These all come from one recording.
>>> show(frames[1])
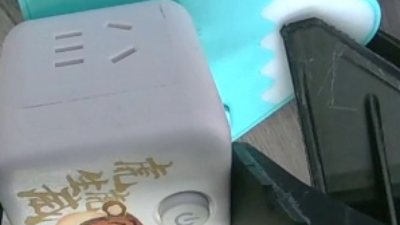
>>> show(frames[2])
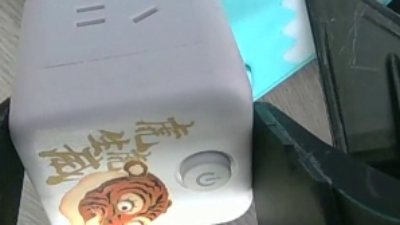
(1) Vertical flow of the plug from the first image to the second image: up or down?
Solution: up
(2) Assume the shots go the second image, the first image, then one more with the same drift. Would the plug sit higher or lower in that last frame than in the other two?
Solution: lower
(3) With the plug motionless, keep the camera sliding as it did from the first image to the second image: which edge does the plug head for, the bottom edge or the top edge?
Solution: the top edge
